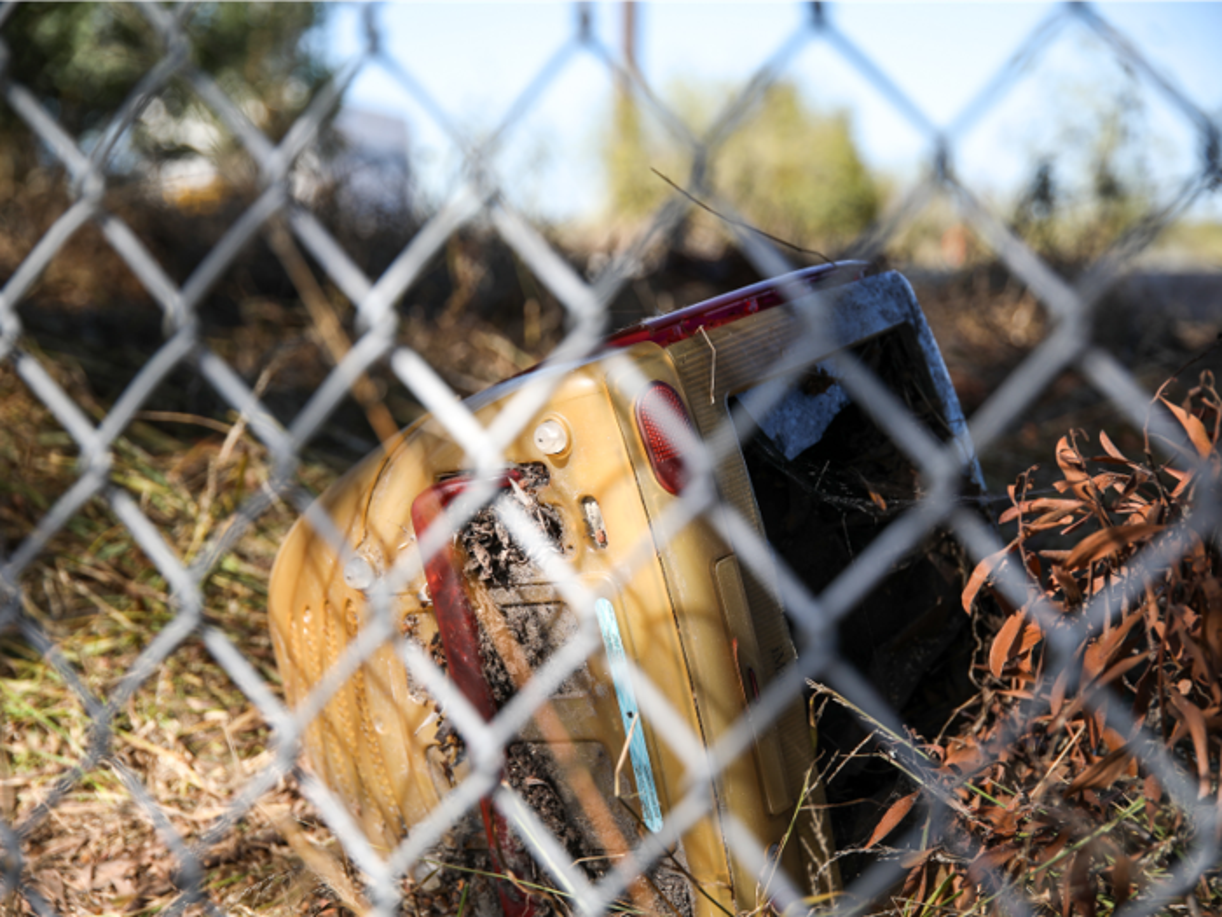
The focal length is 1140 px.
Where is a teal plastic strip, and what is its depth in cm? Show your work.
Pixel: (629, 715)
Endpoints: (603, 599), (657, 830)
Span in the image = √((657 - 603)² + (830 - 599)²) = 237 px
Physical span ≈ 12.4 cm
Depth = focal length · physical span / span in the image = 1140 · 12.4 / 237 = 59.6 cm
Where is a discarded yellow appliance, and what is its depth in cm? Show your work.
Pixel: (636, 605)
Endpoints: (390, 846), (845, 264)
Span in the image = √((845 - 390)² + (846 - 264)²) = 739 px
Physical span ≈ 39.9 cm
Depth = focal length · physical span / span in the image = 1140 · 39.9 / 739 = 61.6 cm
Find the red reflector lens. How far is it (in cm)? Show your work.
Pixel: (665, 434)
Endpoints: (657, 383), (674, 493)
Span in the image = √((674 - 657)² + (493 - 383)²) = 111 px
Physical span ≈ 5.8 cm
Depth = focal length · physical span / span in the image = 1140 · 5.8 / 111 = 59.6 cm
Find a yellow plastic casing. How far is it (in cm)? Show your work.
Pixel: (631, 575)
Endpoints: (295, 528), (803, 727)
Span in the image = √((803 - 295)² + (727 - 528)²) = 546 px
Physical span ≈ 28.7 cm
Depth = focal length · physical span / span in the image = 1140 · 28.7 / 546 = 59.9 cm
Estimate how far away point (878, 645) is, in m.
0.709
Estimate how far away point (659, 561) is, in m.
0.583
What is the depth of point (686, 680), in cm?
58.5
